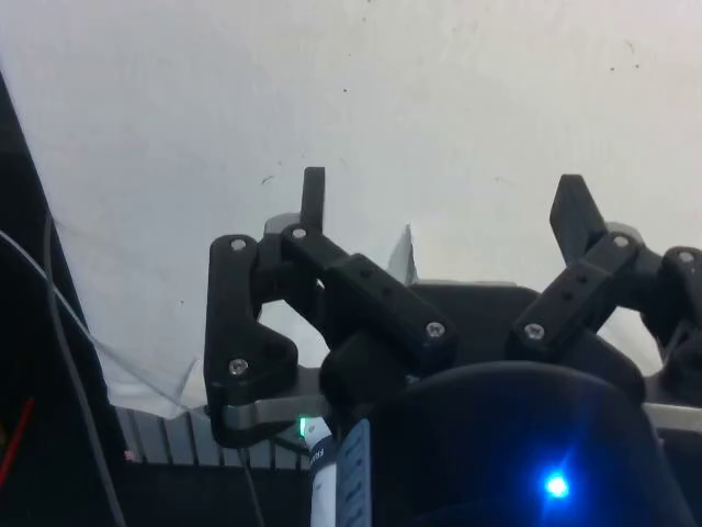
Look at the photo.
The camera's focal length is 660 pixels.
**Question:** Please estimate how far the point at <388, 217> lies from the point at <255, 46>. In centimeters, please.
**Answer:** It comes to 21.9 centimeters.

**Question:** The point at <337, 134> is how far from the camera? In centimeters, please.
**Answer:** Roughly 62.0 centimeters from the viewpoint.

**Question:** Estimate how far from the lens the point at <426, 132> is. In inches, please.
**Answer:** Roughly 24.3 inches from the viewpoint.

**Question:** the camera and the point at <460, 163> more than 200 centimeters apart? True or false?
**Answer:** false

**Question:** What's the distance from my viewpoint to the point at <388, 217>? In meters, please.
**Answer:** That's 0.690 meters.

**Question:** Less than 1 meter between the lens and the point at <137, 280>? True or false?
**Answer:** true

